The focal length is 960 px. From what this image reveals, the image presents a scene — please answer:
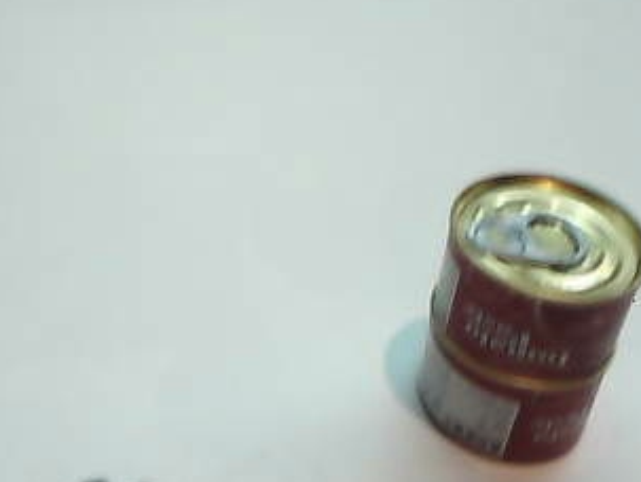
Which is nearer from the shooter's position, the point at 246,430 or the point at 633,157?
the point at 246,430

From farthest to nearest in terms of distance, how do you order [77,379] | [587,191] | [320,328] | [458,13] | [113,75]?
[458,13], [113,75], [320,328], [77,379], [587,191]

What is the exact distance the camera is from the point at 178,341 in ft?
1.10

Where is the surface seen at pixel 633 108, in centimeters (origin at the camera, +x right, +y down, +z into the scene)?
(14.9, -6.4, 47.7)

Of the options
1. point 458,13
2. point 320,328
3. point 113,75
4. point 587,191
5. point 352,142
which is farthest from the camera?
point 458,13

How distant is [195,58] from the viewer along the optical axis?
48.5 centimetres

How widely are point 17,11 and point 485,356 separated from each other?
1.148 ft

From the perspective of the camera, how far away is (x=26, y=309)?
13.37 inches

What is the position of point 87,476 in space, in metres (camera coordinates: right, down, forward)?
(-0.070, 0.070, 0.290)

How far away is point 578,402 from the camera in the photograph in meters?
0.29

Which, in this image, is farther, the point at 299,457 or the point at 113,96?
the point at 113,96

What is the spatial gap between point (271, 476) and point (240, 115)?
7.87 inches

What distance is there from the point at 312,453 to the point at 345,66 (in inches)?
9.43

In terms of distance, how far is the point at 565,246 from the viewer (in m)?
0.28

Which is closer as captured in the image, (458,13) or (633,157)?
(633,157)

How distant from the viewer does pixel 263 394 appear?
1.055ft

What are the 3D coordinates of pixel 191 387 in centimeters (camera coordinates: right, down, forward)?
(-4.3, 4.8, 32.0)

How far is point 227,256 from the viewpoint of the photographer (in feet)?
1.22

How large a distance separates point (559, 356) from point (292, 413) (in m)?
0.09

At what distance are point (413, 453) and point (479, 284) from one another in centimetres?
6.6

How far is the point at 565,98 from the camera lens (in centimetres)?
48.0

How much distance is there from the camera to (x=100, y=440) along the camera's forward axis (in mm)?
301

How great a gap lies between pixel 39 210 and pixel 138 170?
48mm
